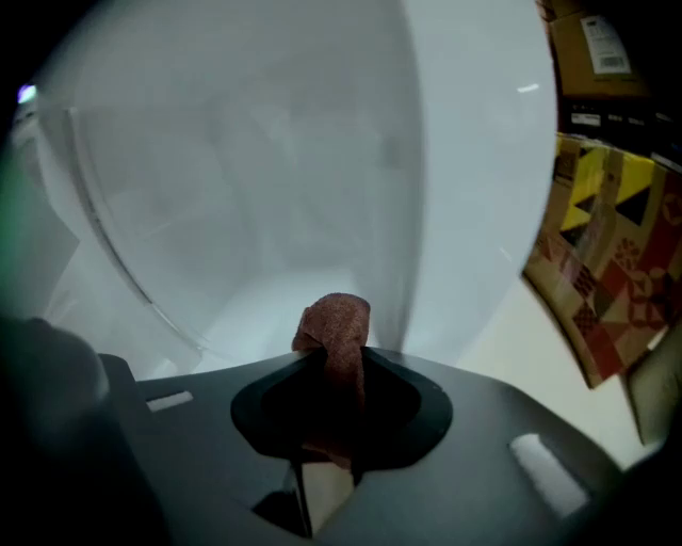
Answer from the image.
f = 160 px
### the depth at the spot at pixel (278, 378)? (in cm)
About 6.0 centimetres.

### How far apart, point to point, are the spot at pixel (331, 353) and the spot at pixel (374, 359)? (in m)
About 0.027 metres.

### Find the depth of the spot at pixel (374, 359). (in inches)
About 3.2 inches.

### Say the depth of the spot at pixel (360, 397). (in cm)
About 8.6 centimetres.

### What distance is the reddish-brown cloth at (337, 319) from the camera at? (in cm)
About 10.0 centimetres.

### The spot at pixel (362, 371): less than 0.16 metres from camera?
Yes.

